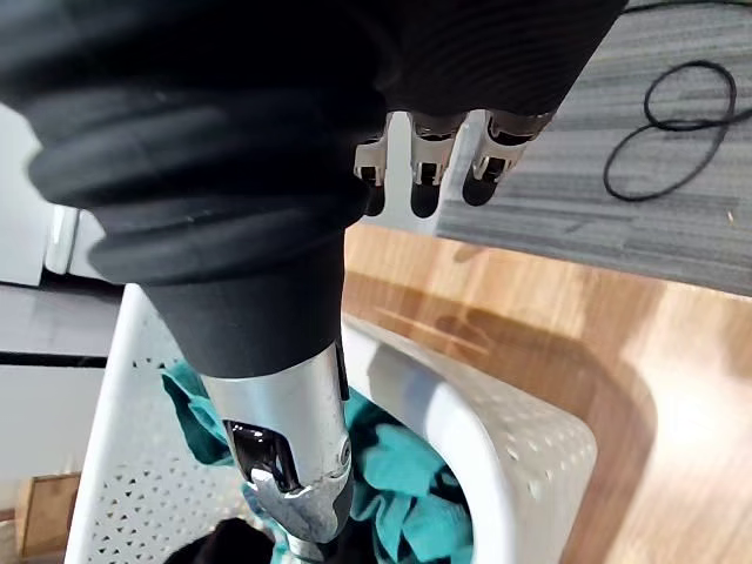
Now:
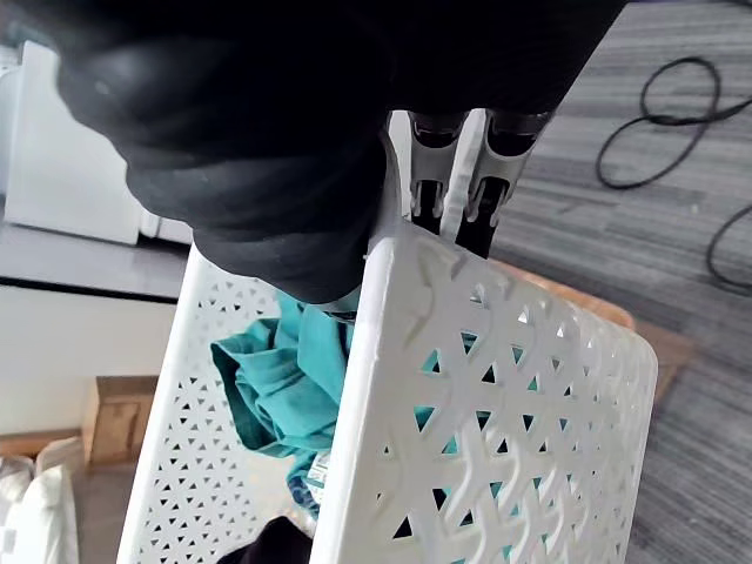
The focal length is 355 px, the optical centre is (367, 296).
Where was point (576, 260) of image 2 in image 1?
hidden
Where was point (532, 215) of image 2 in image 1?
[536, 237]
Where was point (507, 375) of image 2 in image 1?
out of view
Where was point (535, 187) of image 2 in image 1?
[533, 206]
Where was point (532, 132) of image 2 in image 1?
on the gripper
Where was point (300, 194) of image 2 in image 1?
on the gripper
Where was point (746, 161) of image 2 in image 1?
out of view
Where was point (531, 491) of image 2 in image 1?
out of view
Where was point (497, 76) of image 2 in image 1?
on the gripper
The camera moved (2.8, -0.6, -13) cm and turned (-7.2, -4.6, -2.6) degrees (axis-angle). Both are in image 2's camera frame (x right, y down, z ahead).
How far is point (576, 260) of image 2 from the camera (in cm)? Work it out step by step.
In image 1: hidden, so can't triangulate
Depth: about 68.5 cm
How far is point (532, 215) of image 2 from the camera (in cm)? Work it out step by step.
In image 1: (536, 237)
Lens distortion: small
Corrected for the turn = (536, 237) rotated by (7.2, 4.6, 2.6) degrees = (582, 195)
Shift in x = 582 - 532 = 50 px
Pixels from centre = 582 - 367 = 215 px
Depth = (focal length * move right - pixels from centre * move ahead) / shift = (355 * 2.8 - 215 * (-13)) / 50 = (994 - (-2795)) / 50 = 3789 / 50 = 75.8 cm
